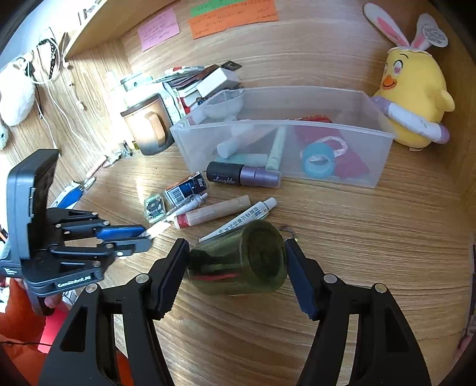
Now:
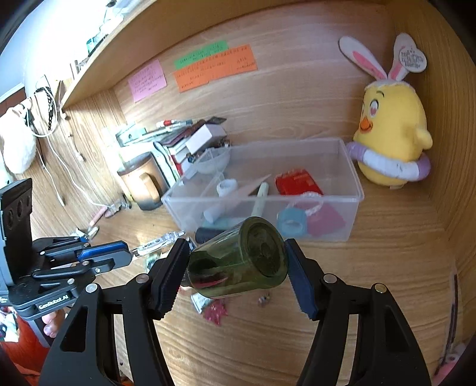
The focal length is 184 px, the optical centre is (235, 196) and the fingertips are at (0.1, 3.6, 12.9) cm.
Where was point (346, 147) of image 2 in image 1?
[370, 99]
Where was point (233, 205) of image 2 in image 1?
[250, 141]
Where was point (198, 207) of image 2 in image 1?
[211, 143]
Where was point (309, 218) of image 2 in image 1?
[335, 160]
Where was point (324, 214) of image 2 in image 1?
[349, 159]
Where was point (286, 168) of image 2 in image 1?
[305, 114]
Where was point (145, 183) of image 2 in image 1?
[150, 121]
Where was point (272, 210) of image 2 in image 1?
[293, 149]
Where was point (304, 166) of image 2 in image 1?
[326, 113]
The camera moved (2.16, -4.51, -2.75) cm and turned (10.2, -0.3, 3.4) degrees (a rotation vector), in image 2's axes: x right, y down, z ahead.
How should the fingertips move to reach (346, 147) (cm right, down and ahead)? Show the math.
In image 1: (370, 99)
Lens distortion: too large to triangulate
Depth ≈ 24.6 cm
Right of the camera ≈ 17.6 cm
Down from the camera ≈ -7.8 cm
Offset = (right, down, depth) − fingertips = (17.6, -7.8, 24.6) − (0.1, 3.6, 12.9) = (17.5, -11.4, 11.7) cm
If I closed now, would that point be between the fingertips? no
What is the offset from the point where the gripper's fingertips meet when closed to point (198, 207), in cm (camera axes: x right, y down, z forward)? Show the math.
In image 1: (211, 143)
Lens distortion: too large to triangulate
Depth ≈ 23.7 cm
Right of the camera = (x − centre x) × depth ÷ focal length = (198 − 235) × 23.7 ÷ 184 = -4.8 cm
Down from the camera = (y − centre y) × depth ÷ focal length = (207 − 196) × 23.7 ÷ 184 = 1.4 cm
Offset = (right, down, depth) − fingertips = (-4.8, 1.4, 23.7) − (0.1, 3.6, 12.9) = (-4.9, -2.2, 10.8) cm
If I closed now, would that point be between the fingertips? no
